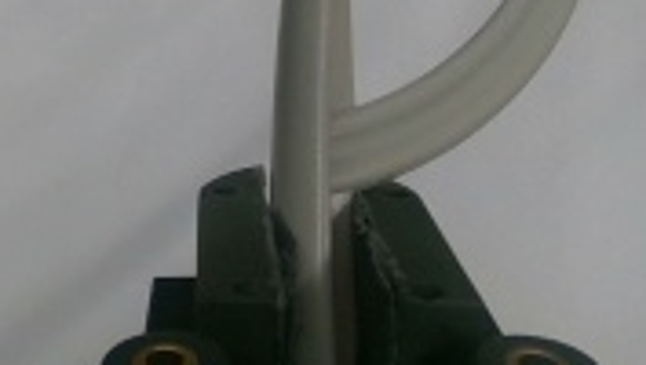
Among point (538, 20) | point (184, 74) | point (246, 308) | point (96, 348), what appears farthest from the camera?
point (184, 74)

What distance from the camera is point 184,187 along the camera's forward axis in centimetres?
27.2

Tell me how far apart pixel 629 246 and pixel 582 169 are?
0.030 metres

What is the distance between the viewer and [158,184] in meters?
0.271

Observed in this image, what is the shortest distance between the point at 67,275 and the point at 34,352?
27 millimetres

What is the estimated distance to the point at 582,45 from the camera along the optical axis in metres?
0.303

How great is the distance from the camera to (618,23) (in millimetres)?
307

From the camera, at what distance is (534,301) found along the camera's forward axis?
0.262 meters

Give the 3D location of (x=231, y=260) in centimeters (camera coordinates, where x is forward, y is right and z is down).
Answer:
(8.8, -1.0, 0.9)

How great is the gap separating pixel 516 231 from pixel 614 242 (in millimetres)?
32

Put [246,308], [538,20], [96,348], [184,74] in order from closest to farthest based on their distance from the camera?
[246,308] → [538,20] → [96,348] → [184,74]

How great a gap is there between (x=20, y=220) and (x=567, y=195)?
187mm

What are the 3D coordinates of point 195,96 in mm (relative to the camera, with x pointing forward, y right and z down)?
(287, -47, -31)

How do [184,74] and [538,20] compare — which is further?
[184,74]

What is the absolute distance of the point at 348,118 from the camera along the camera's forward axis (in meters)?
0.124

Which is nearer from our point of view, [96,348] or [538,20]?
[538,20]

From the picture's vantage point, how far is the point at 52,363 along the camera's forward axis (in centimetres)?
24.4

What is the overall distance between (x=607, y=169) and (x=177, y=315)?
0.747 ft

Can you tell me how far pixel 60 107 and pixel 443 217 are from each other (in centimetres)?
14.2

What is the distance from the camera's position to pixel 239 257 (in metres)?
0.088

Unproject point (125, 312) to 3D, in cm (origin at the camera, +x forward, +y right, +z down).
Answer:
(25.2, -6.4, 4.2)

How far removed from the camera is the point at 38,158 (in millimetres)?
273

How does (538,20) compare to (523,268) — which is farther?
(523,268)
